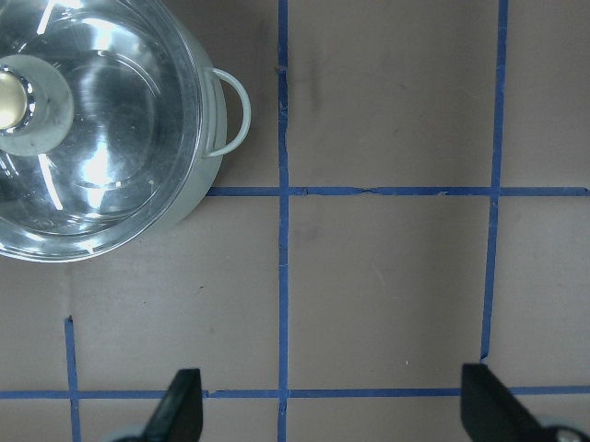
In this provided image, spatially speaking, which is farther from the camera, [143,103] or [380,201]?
[380,201]

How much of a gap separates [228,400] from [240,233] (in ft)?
0.654

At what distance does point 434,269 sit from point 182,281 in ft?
0.947

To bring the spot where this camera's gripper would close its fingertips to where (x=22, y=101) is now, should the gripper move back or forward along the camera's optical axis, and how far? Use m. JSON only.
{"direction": "forward", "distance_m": 0.113}

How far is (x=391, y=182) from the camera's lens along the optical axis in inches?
18.73

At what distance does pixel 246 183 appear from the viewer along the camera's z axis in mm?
473

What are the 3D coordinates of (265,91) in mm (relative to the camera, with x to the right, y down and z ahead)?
(-39, -137, 461)

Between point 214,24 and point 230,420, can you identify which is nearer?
point 214,24

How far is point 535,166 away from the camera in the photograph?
47.6 cm

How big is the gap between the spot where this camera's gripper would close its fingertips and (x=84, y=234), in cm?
28.2

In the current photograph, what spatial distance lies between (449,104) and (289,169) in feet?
0.619

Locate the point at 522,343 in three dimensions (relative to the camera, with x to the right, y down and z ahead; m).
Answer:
(0.261, 0.148, 0.500)

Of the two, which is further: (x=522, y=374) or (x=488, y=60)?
(x=522, y=374)

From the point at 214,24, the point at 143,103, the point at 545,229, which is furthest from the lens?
the point at 545,229

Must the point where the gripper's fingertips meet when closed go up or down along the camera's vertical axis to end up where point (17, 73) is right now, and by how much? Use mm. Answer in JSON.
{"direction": "up", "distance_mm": 154}

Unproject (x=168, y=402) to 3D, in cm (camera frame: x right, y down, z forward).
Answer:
(-3.7, 5.2, 12.0)

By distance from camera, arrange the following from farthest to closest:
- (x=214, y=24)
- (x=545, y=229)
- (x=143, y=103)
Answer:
(x=545, y=229) > (x=214, y=24) > (x=143, y=103)

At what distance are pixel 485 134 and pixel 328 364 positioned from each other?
315 mm

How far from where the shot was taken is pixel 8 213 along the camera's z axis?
362 mm

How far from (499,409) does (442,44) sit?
1.404ft

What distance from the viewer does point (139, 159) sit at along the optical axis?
1.409 ft

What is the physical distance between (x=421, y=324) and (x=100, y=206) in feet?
1.226

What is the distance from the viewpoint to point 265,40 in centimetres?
45.5

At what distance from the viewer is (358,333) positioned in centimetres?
49.5

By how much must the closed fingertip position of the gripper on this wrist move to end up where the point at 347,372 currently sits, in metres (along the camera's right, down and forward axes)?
(0.044, 0.121, 0.341)

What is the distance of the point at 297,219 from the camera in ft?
1.570

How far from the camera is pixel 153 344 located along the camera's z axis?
0.494 m
